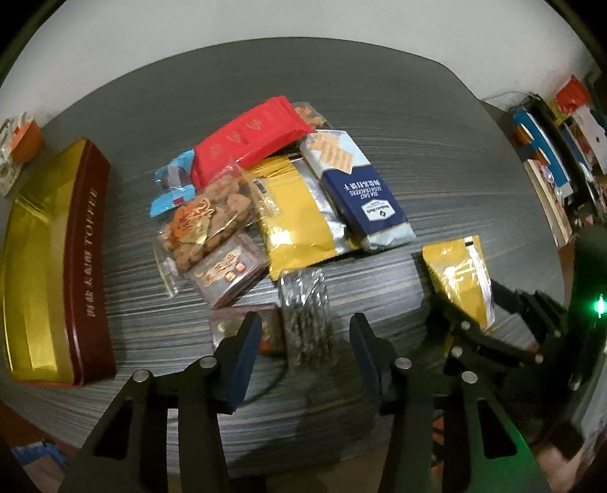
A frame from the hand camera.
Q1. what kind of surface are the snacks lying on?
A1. They're on a dark grey tabletop with a streaky wood-grain pattern.

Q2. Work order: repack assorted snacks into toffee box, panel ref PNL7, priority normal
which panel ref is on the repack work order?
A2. PNL7

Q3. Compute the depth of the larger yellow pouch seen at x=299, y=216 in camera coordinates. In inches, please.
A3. 7 inches

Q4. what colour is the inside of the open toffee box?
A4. shiny gold

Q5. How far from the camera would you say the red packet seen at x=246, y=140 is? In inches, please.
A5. 7 inches

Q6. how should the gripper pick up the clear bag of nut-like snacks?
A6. Grip it gently by the edge of the bag so the contents don't get crushed.

